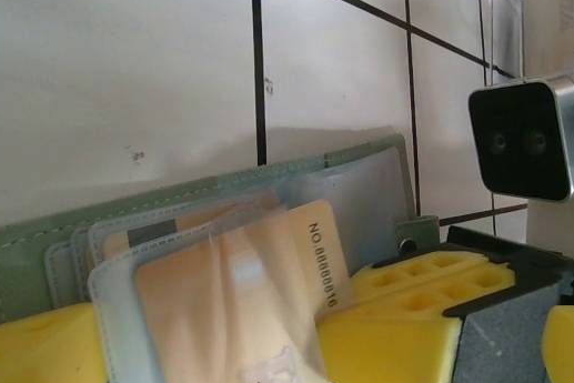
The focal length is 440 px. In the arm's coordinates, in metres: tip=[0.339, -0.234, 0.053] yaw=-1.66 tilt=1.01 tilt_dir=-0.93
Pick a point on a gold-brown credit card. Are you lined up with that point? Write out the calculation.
Gold-brown credit card: pixel (319, 247)
Spot straight below the gripper: (237, 308)
Gap right in the image ≈ 0.025 m
Gap up in the image ≈ 0.015 m
Image right, in the arm's axes = (cos(yaw), sin(yaw)) = (cos(-1.66), sin(-1.66)) = (-0.089, -0.996)
Image up, in the arm's axes = (-sin(yaw), cos(yaw)) = (0.996, -0.089)
Move = gap right * image right + gap up * image up = 0.025 * (-0.089, -0.996) + 0.015 * (0.996, -0.089) = (0.013, -0.026) m
Goal = tip + move = (0.339, -0.234) + (0.013, -0.026) = (0.352, -0.260) m
Length of the move = sqrt(0.013^2 + (-0.026)^2) = 0.029 m
Lined up (within 0.02 m)? 0.029 >= 0.02, so no
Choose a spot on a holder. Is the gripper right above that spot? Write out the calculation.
Holder: pixel (36, 252)
Spot straight below the gripper: (237, 308)
Gap right in the image ≈ -0.043 m
Gap up in the image ≈ 0.015 m
Image right, in the arm's axes = (cos(yaw), sin(yaw)) = (cos(-1.66), sin(-1.66)) = (-0.089, -0.996)
Image up, in the arm's axes = (-sin(yaw), cos(yaw)) = (0.996, -0.089)
Move = gap right * image right + gap up * image up = -0.043 * (-0.089, -0.996) + 0.015 * (0.996, -0.089) = (0.019, 0.041) m
Goal = tip + move = (0.339, -0.234) + (0.019, 0.041) = (0.358, -0.193) m
Length of the move = sqrt(0.019^2 + 0.041^2) = 0.045 m
Lined up (within 0.02 m)? 0.045 >= 0.02, so no
